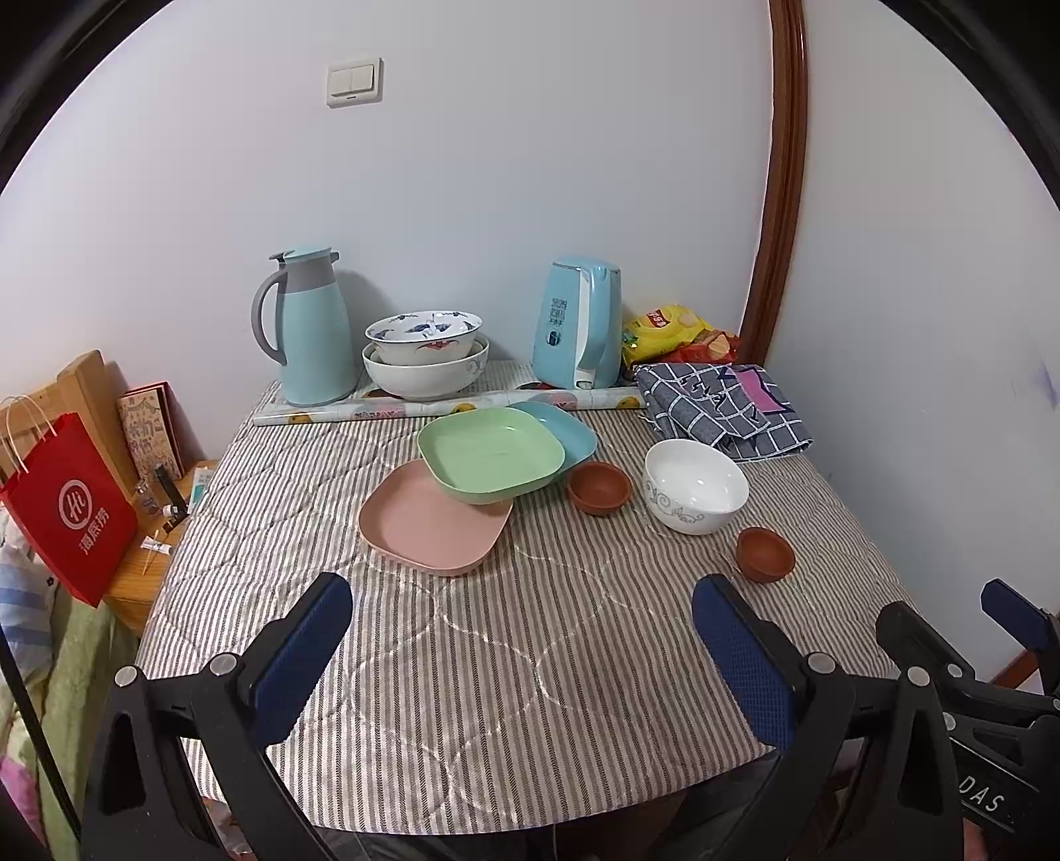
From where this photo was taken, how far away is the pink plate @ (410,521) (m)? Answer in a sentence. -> From the lens, the pink plate @ (410,521) is about 0.406 m away.
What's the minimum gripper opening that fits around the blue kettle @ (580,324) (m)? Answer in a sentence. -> Edge to edge, the blue kettle @ (580,324) spans 0.128 m.
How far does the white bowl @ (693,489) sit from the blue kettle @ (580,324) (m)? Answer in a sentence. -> distance from the blue kettle @ (580,324) to the white bowl @ (693,489) is roughly 0.285 m
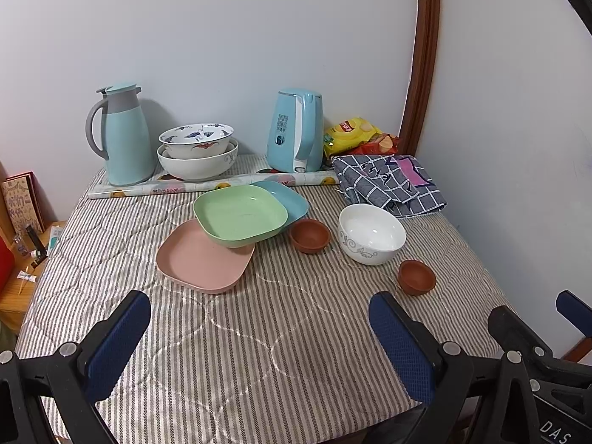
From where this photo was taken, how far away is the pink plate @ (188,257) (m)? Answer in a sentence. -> From the lens, the pink plate @ (188,257) is about 0.409 m away.
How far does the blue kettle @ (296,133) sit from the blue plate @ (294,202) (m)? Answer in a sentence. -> distance from the blue plate @ (294,202) to the blue kettle @ (296,133) is roughly 0.167 m
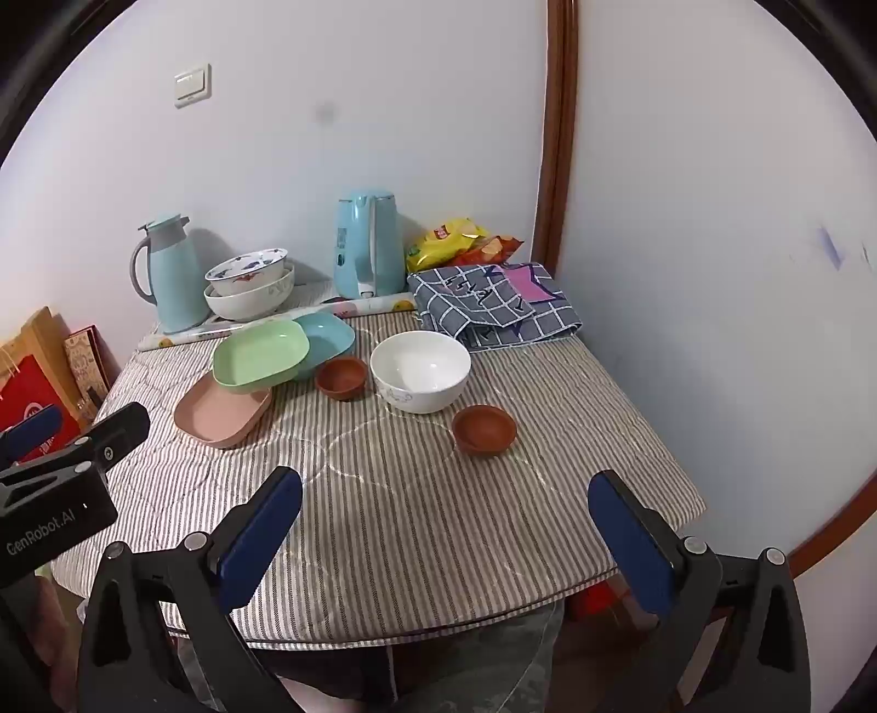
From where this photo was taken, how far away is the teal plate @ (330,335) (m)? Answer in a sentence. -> From the lens, the teal plate @ (330,335) is about 0.526 m away.
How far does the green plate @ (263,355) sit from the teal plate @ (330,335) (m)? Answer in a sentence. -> distance from the teal plate @ (330,335) to the green plate @ (263,355) is roughly 0.121 m
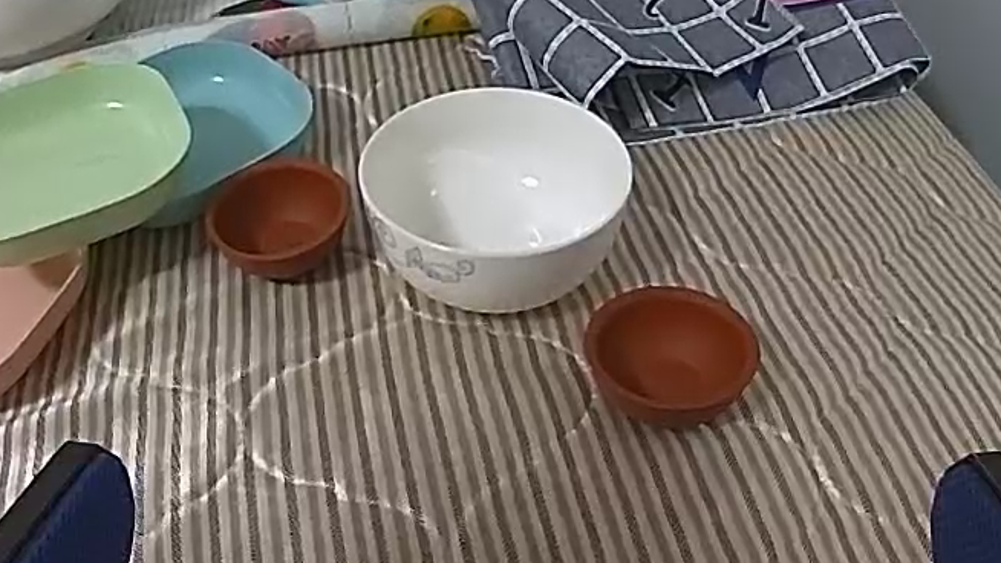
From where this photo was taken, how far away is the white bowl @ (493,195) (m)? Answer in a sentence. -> From the lens, the white bowl @ (493,195) is about 0.462 m away.
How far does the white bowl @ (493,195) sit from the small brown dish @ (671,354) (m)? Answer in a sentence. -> distance from the small brown dish @ (671,354) to the white bowl @ (493,195) is roughly 0.122 m
